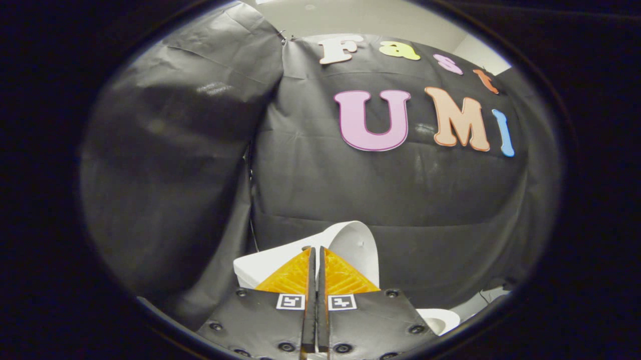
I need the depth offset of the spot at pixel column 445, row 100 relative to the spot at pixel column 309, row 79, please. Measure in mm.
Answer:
approx. -148mm
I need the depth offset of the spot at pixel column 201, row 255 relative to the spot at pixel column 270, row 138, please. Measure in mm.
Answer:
approx. -303mm
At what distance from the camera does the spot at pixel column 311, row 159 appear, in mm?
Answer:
approx. 628mm
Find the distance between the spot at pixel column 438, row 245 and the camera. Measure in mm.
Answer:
approx. 525mm
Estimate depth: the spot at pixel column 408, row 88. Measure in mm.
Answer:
approx. 515mm
